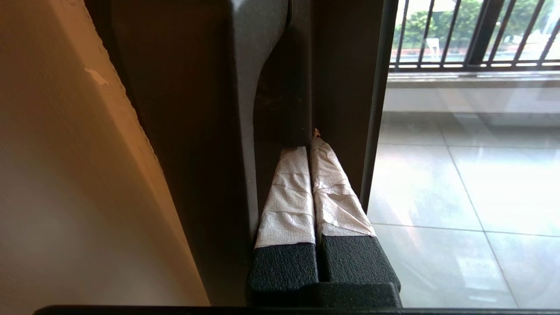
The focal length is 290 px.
Query: Compute the norm of the vector from the surface at column 418, row 260 to the surface at column 470, row 68.
Result: 50.7 inches
Query: Can you measure the surface at column 533, row 289 to the surface at column 526, row 286?
Result: 0.9 inches
Query: Depth estimate for the surface at column 470, row 68, please.
Result: 67.8 inches
Query: Depth to the surface at column 545, row 299, please.
Result: 40.0 inches
Query: Where along the depth axis is the surface at column 418, row 260, counting from the camera?
Result: 45.4 inches
Query: How far away does the surface at column 530, row 285 sit from the point where this was shot?
Result: 41.5 inches
Query: What's the spatial distance between the surface at column 530, row 285 and the surface at column 457, row 223?
Result: 12.6 inches
